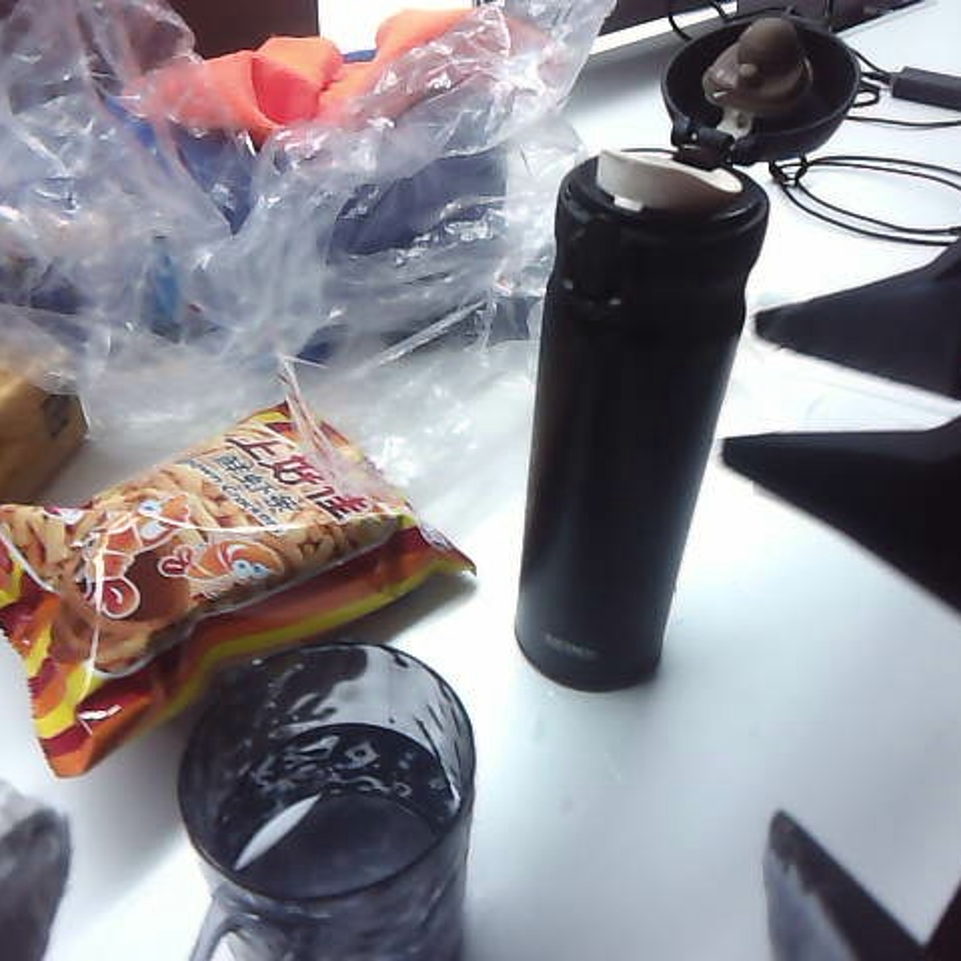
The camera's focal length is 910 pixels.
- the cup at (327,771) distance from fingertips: 0.208 meters
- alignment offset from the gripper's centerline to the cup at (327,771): 0.045 meters to the left, 0.142 meters down
